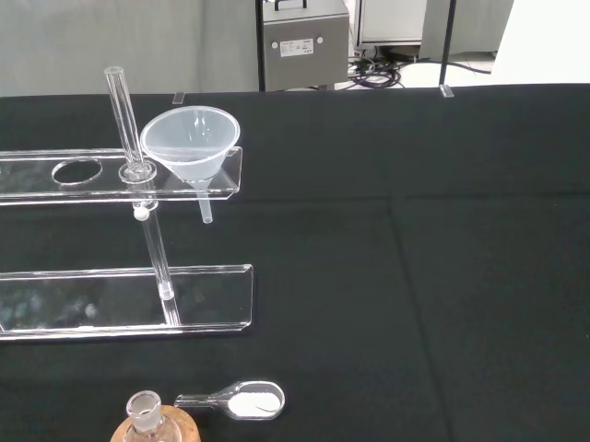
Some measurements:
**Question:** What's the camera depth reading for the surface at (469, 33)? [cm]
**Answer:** 233.2

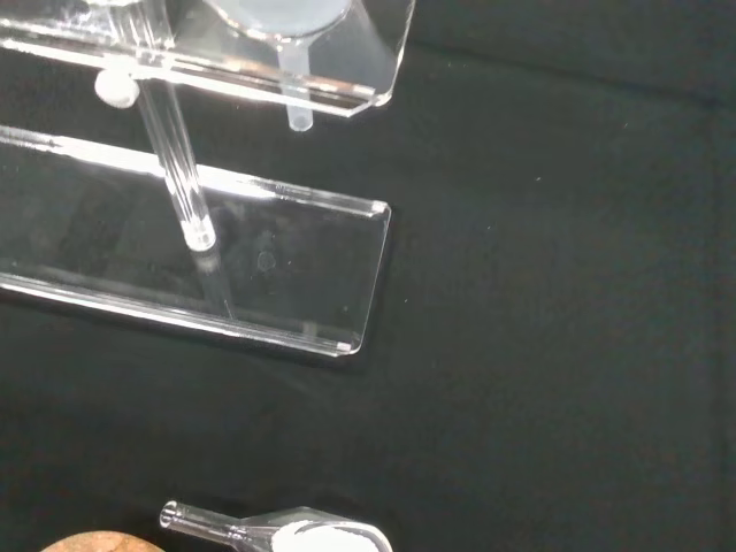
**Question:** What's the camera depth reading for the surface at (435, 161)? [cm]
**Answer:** 43.5

